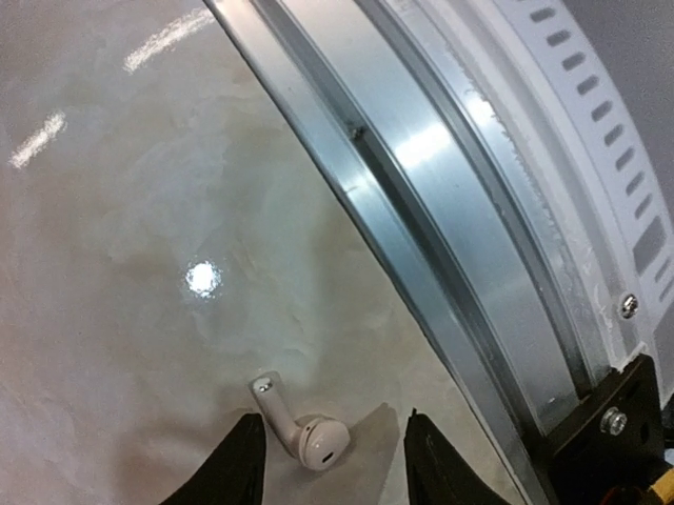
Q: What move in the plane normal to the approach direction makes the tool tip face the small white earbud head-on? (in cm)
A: 0.5 cm left; 0.8 cm down
